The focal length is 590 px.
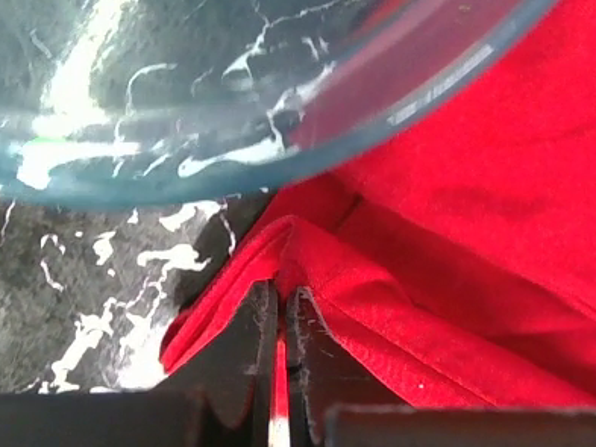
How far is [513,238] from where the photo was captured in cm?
18.0

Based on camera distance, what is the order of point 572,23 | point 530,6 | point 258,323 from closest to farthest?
point 530,6 < point 258,323 < point 572,23

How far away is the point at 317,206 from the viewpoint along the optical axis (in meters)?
0.19

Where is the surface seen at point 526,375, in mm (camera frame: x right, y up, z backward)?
(76, -50, -196)

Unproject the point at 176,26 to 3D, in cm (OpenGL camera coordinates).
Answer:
(-3.3, 5.4, -16.0)

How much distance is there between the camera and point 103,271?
203 millimetres

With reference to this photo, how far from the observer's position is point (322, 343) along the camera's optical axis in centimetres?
10.2

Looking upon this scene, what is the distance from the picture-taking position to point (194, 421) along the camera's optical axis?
3.6 centimetres

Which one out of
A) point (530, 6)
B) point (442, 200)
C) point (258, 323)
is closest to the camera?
point (530, 6)

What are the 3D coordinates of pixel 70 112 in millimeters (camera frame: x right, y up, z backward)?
(-67, 33, -173)

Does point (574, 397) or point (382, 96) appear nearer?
point (382, 96)

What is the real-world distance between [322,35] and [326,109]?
0.270 ft

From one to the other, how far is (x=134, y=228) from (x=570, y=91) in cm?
13.8

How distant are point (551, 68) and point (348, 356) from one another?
10.8 centimetres

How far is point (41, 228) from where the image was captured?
0.19 metres

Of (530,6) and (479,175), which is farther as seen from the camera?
(479,175)

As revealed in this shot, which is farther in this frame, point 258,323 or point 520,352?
point 520,352

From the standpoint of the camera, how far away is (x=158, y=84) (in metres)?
0.17

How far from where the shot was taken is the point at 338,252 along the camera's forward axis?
0.18 m

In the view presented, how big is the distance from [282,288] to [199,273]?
0.226 feet

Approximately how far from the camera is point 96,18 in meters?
0.16

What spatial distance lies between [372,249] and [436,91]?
0.12 meters
